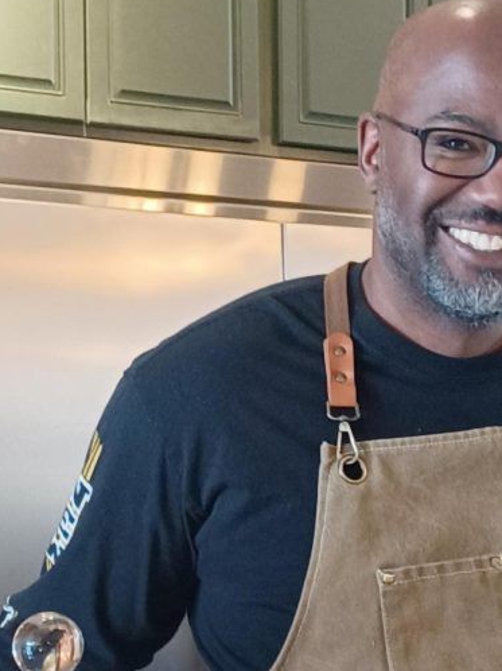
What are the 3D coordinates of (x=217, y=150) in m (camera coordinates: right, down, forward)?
(-0.06, -0.35, 2.91)

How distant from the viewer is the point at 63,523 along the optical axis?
1602 mm

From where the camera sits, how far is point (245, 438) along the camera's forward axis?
1.51 m

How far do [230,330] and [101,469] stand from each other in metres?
0.20

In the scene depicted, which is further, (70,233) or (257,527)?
(70,233)

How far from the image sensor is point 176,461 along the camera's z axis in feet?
5.01

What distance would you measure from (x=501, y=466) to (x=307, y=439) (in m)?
0.19

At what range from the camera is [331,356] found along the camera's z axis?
1525mm

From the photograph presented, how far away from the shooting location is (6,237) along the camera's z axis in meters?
2.54

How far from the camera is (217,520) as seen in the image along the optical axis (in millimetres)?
1525

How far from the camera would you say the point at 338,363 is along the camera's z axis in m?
1.52

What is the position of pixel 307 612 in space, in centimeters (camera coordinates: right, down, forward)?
(5, 27, 144)

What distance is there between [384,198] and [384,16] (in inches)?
62.3

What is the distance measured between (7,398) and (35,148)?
17.5 inches

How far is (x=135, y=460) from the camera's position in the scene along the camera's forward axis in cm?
155

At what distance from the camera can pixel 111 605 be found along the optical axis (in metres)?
1.55

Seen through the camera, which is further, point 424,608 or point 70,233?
point 70,233

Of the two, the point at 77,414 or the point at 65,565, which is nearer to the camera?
the point at 65,565

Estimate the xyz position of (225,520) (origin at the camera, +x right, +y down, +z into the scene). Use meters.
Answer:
(-0.03, 0.19, 1.52)

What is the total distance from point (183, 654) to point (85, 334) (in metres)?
0.58

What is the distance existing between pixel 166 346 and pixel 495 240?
359 millimetres
